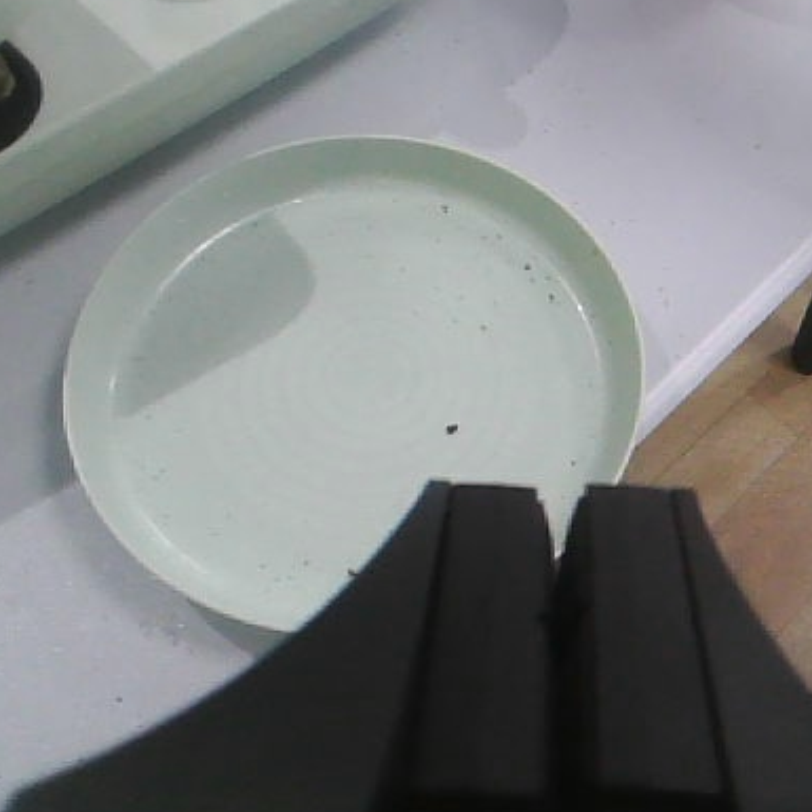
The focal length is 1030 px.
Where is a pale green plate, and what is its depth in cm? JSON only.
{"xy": [353, 319], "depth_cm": 36.1}
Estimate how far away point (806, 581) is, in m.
1.141
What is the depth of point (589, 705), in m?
0.077
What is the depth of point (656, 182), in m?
0.416
